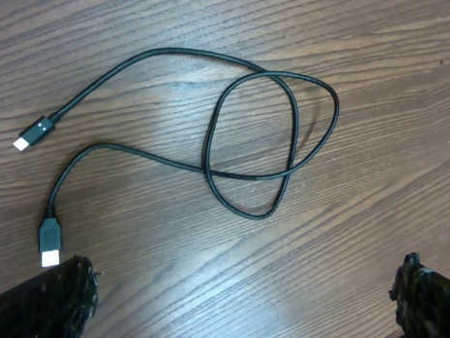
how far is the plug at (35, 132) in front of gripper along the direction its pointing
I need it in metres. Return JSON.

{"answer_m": 0.15}

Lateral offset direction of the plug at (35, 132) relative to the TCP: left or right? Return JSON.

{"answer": "left"}

